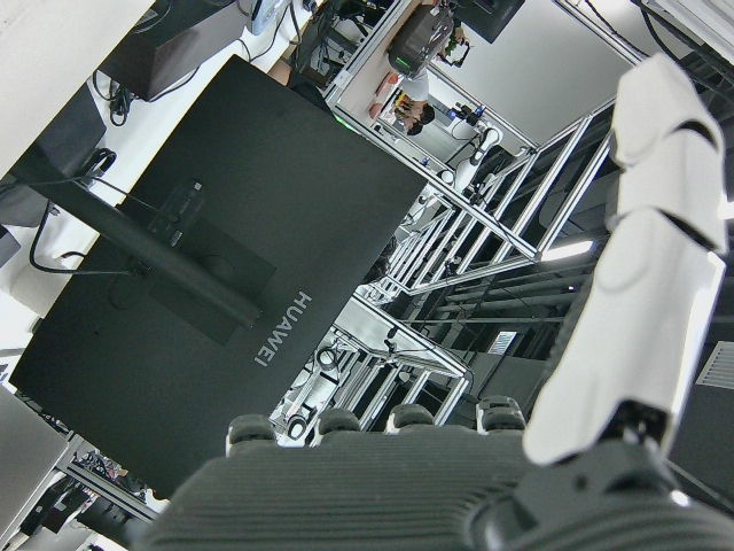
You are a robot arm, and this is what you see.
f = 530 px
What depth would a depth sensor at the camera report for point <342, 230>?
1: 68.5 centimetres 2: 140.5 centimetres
1
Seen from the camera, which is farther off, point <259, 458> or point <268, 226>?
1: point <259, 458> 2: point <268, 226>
2
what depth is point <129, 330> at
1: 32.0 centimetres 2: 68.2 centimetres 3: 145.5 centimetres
2
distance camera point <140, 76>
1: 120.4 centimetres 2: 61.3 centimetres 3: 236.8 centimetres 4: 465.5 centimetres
2
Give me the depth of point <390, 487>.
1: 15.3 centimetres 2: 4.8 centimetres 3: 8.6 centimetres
3
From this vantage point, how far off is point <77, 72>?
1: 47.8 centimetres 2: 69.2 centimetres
1
